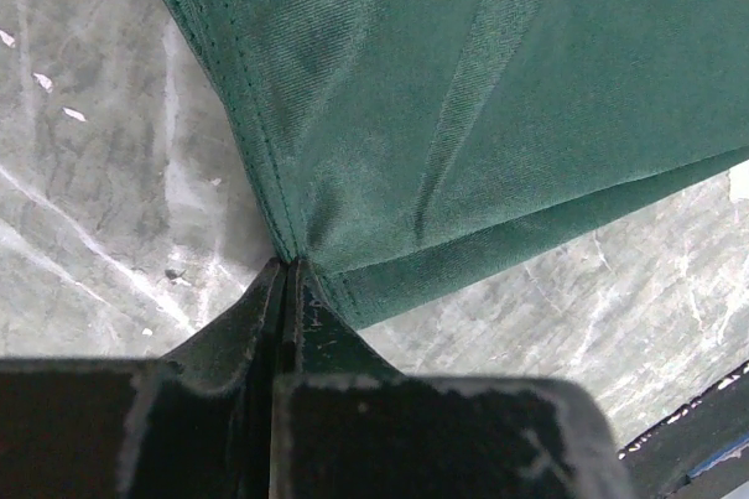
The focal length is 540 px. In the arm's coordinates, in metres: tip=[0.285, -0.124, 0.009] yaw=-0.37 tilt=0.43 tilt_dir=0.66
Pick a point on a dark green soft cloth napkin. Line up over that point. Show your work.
Dark green soft cloth napkin: pixel (493, 68)
Where the gripper would land: (288, 262)
Gap right in the image ≈ 0.051 m
Gap up in the image ≈ 0.053 m
Image right, in the arm's axes = (cos(yaw), sin(yaw)) = (cos(-0.37), sin(-0.37)) = (0.932, -0.362)
Image up, in the arm's axes = (-sin(yaw), cos(yaw)) = (0.362, 0.932)
Move = gap right * image right + gap up * image up = 0.051 * (0.932, -0.362) + 0.053 * (0.362, 0.932) = (0.067, 0.031) m
New position = tip + move = (0.285, -0.124) + (0.067, 0.031) = (0.352, -0.093) m
Distance to move = sqrt(0.067^2 + 0.031^2) = 0.074 m
Lined up to begin with (within 0.02 m)? 0.074 >= 0.02, so no
